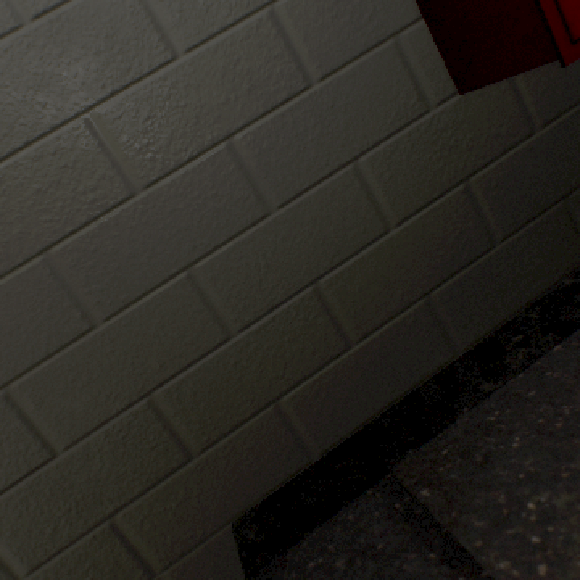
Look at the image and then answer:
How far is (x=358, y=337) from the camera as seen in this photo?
1.11 meters

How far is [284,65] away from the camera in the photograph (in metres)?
0.98

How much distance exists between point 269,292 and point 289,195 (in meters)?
0.20

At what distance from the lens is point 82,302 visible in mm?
944

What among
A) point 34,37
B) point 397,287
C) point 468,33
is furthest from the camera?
point 397,287

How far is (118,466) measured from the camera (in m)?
1.01

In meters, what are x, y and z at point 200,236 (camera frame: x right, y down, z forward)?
(-0.18, -0.11, 0.99)

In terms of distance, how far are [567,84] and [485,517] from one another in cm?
94

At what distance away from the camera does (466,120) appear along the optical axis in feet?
3.64

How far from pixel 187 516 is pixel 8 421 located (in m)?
0.40

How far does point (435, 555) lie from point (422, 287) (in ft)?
1.77

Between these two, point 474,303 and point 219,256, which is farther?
point 474,303

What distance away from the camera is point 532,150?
45.8 inches

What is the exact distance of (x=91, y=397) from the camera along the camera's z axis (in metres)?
0.97

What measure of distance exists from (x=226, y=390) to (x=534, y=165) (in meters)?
0.84

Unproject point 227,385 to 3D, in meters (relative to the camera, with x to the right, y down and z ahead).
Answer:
(-0.13, 0.19, 1.05)

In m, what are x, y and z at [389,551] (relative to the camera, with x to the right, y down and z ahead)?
(0.15, 0.41, 0.83)

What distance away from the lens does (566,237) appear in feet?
4.01

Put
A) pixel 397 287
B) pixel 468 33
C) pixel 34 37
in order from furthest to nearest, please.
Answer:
pixel 397 287, pixel 468 33, pixel 34 37

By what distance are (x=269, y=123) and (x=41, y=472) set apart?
802 mm

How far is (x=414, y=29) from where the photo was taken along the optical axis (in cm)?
105

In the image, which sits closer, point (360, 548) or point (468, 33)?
point (360, 548)

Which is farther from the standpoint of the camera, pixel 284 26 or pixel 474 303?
pixel 474 303
